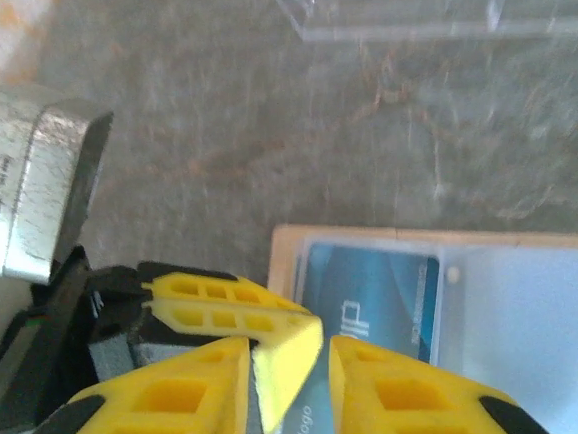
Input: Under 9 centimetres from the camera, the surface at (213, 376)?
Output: Yes.
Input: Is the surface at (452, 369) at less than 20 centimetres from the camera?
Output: Yes.
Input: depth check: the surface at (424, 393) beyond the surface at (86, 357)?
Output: No.
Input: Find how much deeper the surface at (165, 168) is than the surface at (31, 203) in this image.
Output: 16.9 centimetres.
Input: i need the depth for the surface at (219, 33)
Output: 25.6 centimetres.
